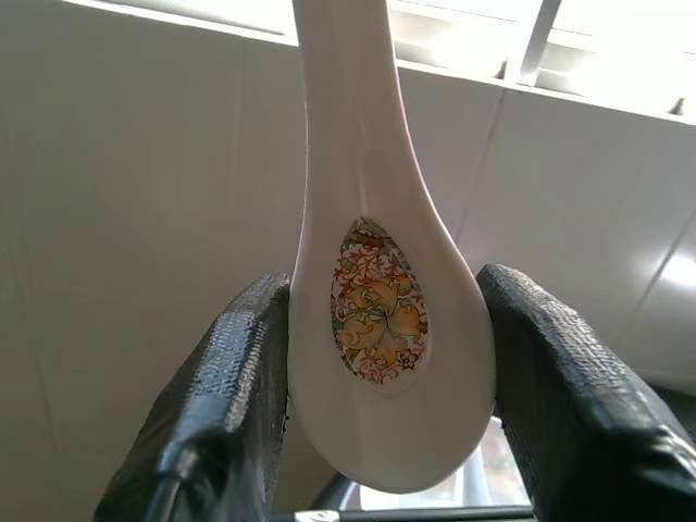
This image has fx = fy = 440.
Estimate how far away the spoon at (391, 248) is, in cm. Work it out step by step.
Actual size ~ 9.0 cm
Edges: (391, 44), (391, 492)
Apparent size = 492 - 44 = 448 px
Distance from the camera = focal length * actual size / apparent size = 440 * 9.0 / 448 = 8.8 cm
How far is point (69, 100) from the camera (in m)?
0.320
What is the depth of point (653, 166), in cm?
36.1
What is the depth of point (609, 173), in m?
0.362
